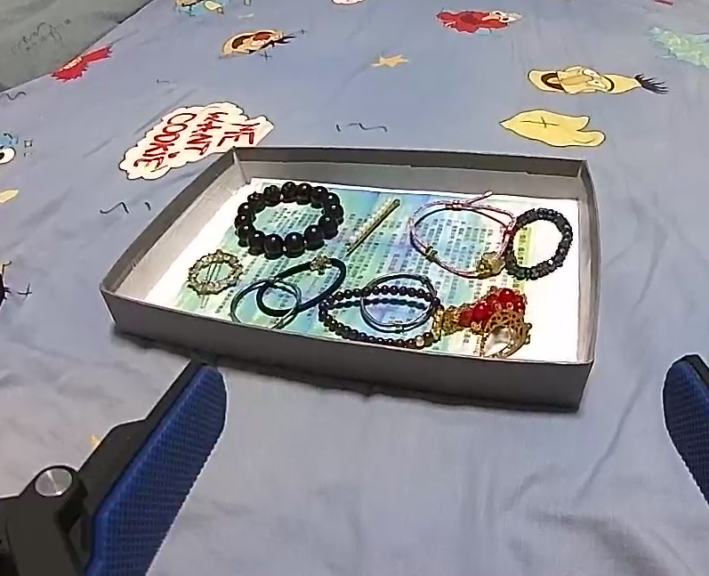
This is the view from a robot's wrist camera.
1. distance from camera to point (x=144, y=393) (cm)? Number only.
30.5
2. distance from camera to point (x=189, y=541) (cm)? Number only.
23.4
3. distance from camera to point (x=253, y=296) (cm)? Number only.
35.7
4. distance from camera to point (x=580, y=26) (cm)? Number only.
69.6
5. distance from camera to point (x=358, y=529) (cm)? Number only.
22.5
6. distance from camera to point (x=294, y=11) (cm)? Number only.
86.4
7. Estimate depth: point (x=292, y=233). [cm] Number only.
38.0
